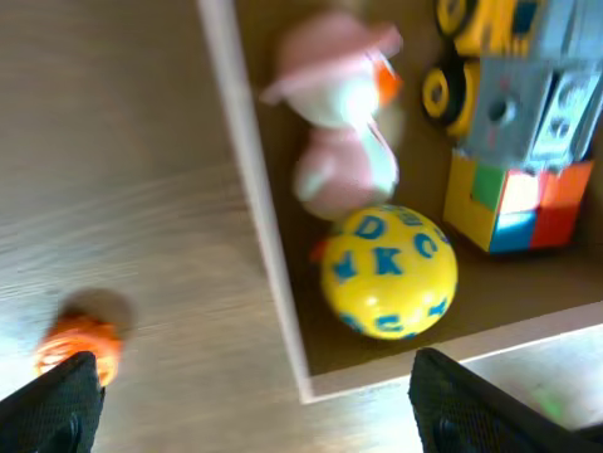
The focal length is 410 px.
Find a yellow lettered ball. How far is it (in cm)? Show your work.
Position in the image: (388, 257)
Edge pixels: (322, 272), (456, 272)
Size in pixels = 456 − 322 = 134 px
Real size ≈ 6.1 cm
Depth = focal length × real size / size in pixels = 410 × 6.1 / 134 = 18.7 cm
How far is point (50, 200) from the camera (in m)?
0.240
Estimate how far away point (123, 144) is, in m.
0.230
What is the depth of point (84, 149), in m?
0.229
